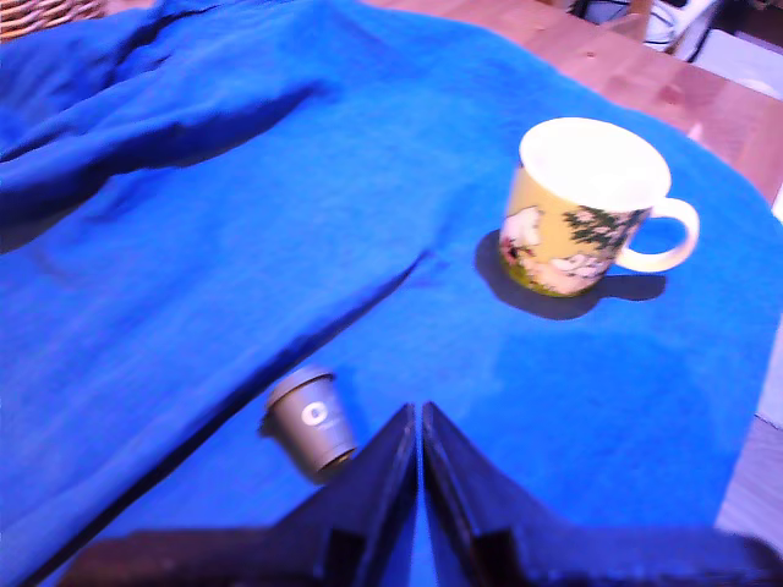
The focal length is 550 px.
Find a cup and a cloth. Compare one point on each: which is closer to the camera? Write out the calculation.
Cup: pixel (593, 180), depth ≈ 33.4 cm
Cloth: pixel (286, 170), depth ≈ 38.9 cm
Comparison: 33.4 < 38.9
Closer to the camera: cup
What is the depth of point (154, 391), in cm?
26.9
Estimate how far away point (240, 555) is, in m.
0.055
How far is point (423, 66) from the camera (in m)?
0.471
